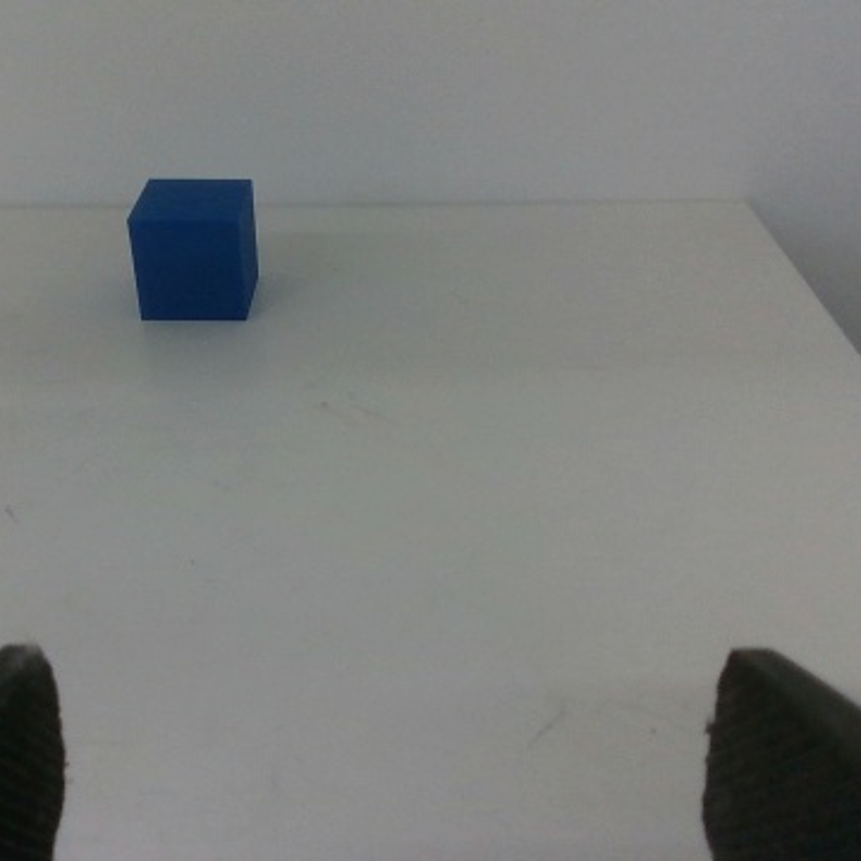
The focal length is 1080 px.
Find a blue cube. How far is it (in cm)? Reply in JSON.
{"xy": [192, 247], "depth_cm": 49.8}
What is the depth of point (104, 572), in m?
0.370
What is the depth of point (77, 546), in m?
0.381
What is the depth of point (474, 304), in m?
0.532
